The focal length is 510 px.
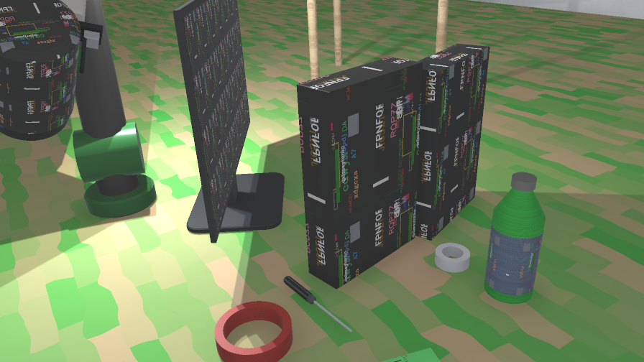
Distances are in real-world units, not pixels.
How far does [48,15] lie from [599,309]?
2.362ft

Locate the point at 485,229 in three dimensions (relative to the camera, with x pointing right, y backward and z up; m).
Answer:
(0.279, -0.870, -0.083)

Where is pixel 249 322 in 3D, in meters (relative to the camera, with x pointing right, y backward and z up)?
(-0.097, -0.688, -0.190)

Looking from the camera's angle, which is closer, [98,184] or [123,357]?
[123,357]

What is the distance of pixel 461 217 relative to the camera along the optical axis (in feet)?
2.978

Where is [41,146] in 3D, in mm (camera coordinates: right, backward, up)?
(-723, -1316, 90)

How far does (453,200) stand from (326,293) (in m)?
0.297

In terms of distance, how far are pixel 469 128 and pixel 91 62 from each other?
66.2 centimetres

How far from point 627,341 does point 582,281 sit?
0.389 ft

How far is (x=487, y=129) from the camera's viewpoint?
4.223 feet

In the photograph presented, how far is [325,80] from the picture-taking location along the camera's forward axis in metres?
0.661

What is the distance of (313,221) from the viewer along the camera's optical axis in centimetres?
72.5

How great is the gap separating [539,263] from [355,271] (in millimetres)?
282

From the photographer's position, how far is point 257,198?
985 millimetres

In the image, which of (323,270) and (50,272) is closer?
(323,270)

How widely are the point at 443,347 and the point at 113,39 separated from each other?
8.375 ft

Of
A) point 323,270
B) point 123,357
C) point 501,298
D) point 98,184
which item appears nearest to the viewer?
point 123,357

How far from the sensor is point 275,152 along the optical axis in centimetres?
121.2

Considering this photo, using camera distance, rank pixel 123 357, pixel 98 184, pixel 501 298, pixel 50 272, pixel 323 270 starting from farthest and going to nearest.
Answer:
pixel 98 184, pixel 50 272, pixel 323 270, pixel 501 298, pixel 123 357

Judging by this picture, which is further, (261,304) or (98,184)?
(98,184)

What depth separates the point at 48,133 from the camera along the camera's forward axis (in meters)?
0.504

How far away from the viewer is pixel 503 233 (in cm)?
66.2

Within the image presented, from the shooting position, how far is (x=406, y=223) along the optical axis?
82.2 cm
